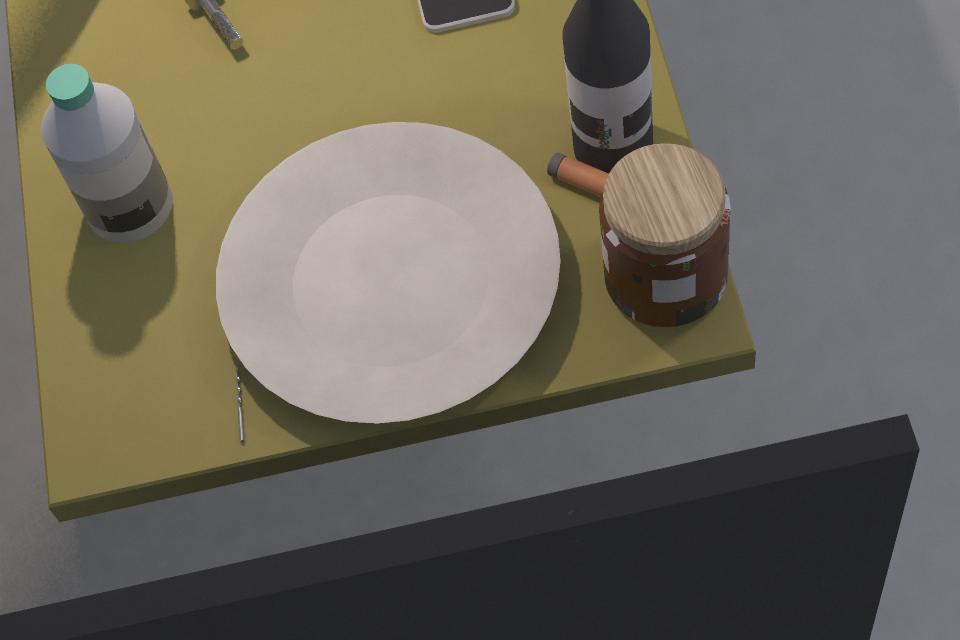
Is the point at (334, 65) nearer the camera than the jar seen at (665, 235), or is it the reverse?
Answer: That's the jar seen at (665, 235).
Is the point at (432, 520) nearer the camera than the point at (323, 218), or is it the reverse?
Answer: That's the point at (432, 520).
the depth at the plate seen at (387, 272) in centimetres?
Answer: It's about 134 centimetres away.
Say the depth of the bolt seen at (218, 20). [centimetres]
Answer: Looks like 145 centimetres.
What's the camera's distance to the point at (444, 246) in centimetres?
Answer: The depth is 135 centimetres.
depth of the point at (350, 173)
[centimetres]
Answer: Looks like 138 centimetres.
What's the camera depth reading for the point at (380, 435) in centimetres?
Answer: That's 129 centimetres.
